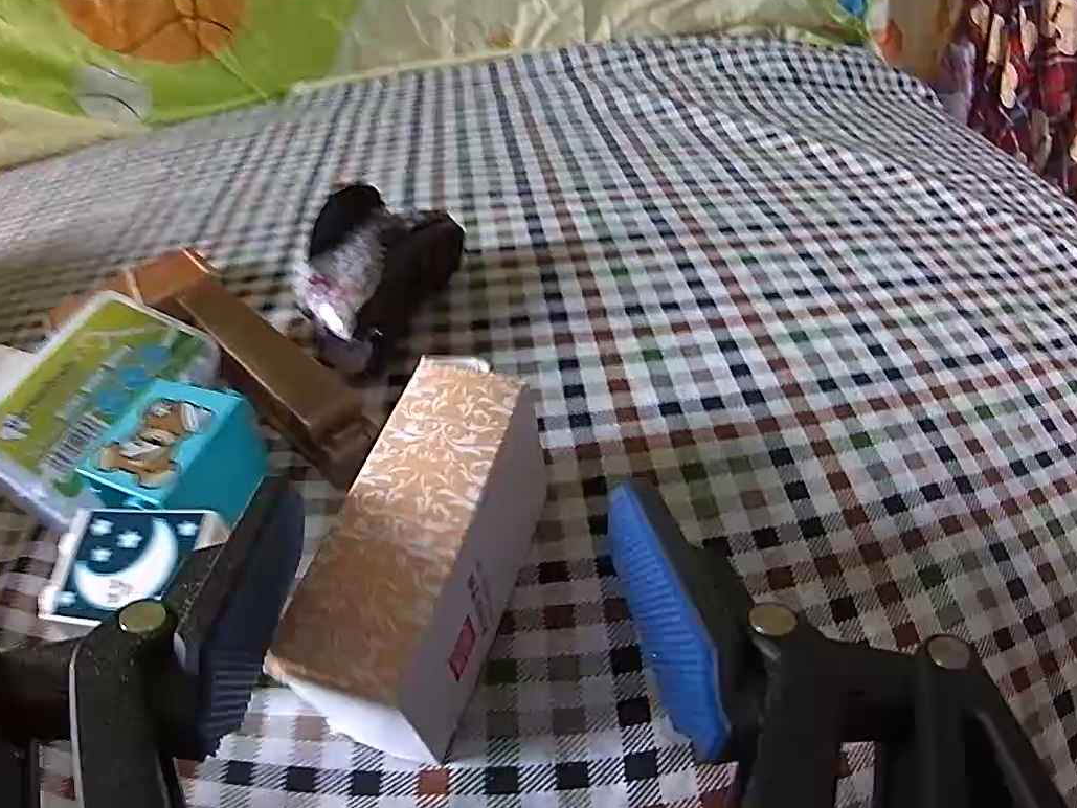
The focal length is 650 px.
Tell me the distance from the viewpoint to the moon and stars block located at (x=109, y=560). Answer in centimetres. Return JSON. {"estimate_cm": 12.0}
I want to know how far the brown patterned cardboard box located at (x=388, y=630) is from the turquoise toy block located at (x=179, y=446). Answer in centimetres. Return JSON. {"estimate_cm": 8.2}
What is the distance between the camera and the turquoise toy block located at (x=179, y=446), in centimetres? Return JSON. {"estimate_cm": 14.7}
